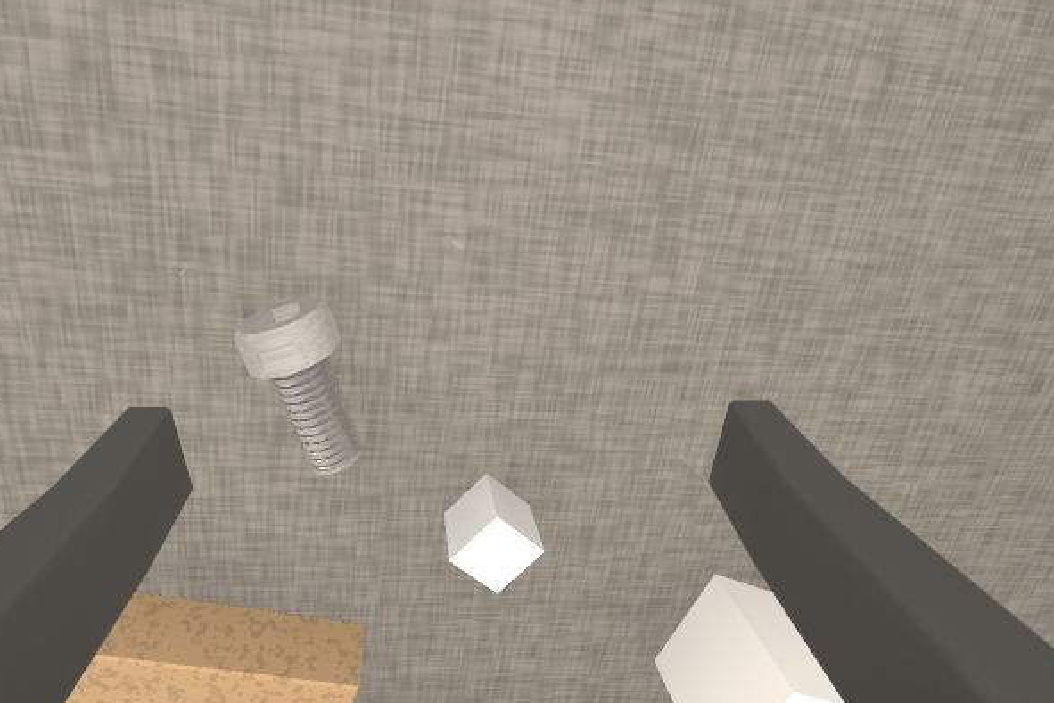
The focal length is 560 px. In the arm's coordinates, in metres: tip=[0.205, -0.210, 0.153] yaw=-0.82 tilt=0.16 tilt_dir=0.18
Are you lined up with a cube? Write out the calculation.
Cube: at (491, 534)
Going straight down, the gripper lands at: (435, 340)
Gap right in the image ≈ 0.015 m
Gap up in the image ≈ -0.053 m
Image right, in the arm's axes = (cos(yaw), sin(yaw)) = (cos(-0.82), sin(-0.82)) = (0.682, -0.731)
Image up, in the arm's axes = (-sin(yaw), cos(yaw)) = (0.731, 0.682)
Move = gap right × image right + gap up × image up = 0.015 × (0.682, -0.731) + (-0.053) × (0.731, 0.682) = (-0.029, -0.047) m
Target = tip + move = (0.205, -0.210) + (-0.029, -0.047) = (0.176, -0.257) m
Distance to move = √((-0.029)² + (-0.047)²) = 0.055 m
Lined up (within 0.02 m)? 0.055 ≥ 0.02, so no
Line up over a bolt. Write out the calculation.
Bolt: at (307, 382)
Going straight down, the gripper lands at: (435, 340)
Gap right in the image ≈ -0.035 m
Gap up in the image ≈ -0.002 m
Image right, in the arm's axes = (cos(yaw), sin(yaw)) = (cos(-0.82), sin(-0.82)) = (0.682, -0.731)
Image up, in the arm's axes = (-sin(yaw), cos(yaw)) = (0.731, 0.682)
Move = gap right × image right + gap up × image up = -0.035 × (0.682, -0.731) + (-0.002) × (0.731, 0.682) = (-0.025, 0.024) m
Target = tip + move = (0.205, -0.210) + (-0.025, 0.024) = (0.180, -0.186) m
Distance to move = √((-0.025)² + 0.024²) = 0.035 m
Lined up before moving (within 0.02 m)? 0.035 ≥ 0.02, so no
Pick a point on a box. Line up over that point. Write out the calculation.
Box: at (207, 693)
Going straight down, the gripper lands at: (435, 340)
Gap right in the image ≈ -0.071 m
Gap up in the image ≈ -0.102 m
Image right, in the arm's axes = (cos(yaw), sin(yaw)) = (cos(-0.82), sin(-0.82)) = (0.682, -0.731)
Image up, in the arm's axes = (-sin(yaw), cos(yaw)) = (0.731, 0.682)
Move = gap right × image right + gap up × image up = -0.071 × (0.682, -0.731) + (-0.102) × (0.731, 0.682) = (-0.123, -0.018) m
Target = tip + move = (0.205, -0.210) + (-0.123, -0.018) = (0.082, -0.228) m
Distance to move = √((-0.123)² + (-0.018)²) = 0.124 m
Lined up before moving (within 0.02 m)? 0.124 ≥ 0.02, so no
